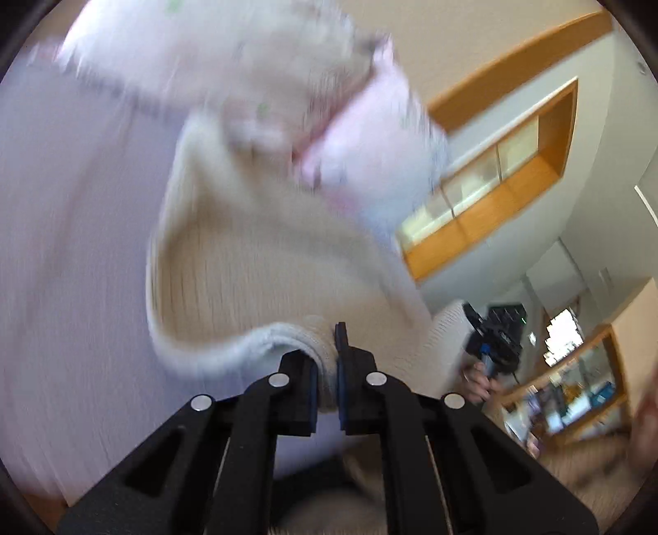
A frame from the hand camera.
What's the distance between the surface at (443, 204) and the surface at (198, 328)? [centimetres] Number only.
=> 222
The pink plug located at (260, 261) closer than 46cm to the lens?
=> no pink plug visible
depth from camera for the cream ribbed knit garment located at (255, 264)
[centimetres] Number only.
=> 27
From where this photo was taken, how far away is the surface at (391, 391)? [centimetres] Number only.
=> 7
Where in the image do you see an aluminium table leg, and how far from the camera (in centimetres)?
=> not in this picture
